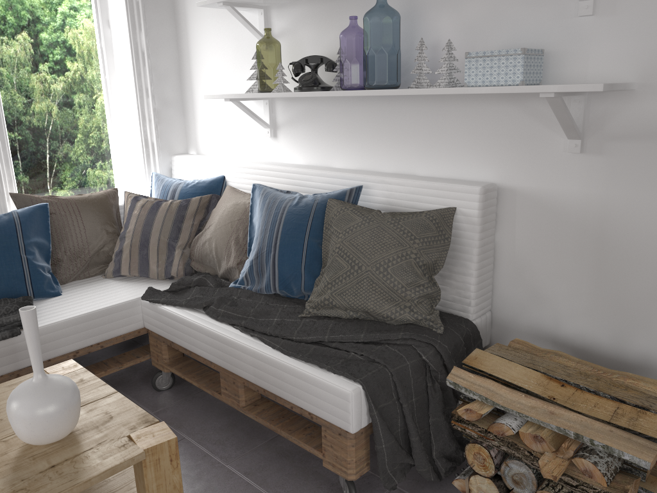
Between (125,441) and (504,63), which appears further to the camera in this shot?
(504,63)

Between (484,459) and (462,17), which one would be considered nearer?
(484,459)

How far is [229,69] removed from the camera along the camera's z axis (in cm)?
296

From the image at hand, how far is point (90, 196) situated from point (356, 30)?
28.3 feet

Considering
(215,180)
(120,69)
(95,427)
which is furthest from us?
(120,69)

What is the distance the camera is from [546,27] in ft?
5.96

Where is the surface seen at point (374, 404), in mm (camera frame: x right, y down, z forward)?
(134, 461, 1660)

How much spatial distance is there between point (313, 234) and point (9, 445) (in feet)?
3.99

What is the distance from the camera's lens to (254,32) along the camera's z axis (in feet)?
8.75

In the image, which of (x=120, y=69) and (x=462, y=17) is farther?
(x=120, y=69)

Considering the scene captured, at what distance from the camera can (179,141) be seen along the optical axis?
3346mm

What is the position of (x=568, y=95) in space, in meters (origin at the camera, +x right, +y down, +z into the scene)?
(0.70, -0.44, 1.67)

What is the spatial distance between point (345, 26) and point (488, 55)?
0.81 m

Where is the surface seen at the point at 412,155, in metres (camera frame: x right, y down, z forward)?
(0.34, -0.37, 2.28)

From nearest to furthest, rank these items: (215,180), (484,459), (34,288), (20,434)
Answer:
(20,434), (484,459), (34,288), (215,180)

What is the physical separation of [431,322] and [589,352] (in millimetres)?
567

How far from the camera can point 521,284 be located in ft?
6.78

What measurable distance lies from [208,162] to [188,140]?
40cm

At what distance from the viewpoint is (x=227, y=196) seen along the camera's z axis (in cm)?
268

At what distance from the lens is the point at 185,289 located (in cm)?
240

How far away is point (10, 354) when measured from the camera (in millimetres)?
2067

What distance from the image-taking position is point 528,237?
79.1 inches

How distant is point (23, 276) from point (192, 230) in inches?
28.7
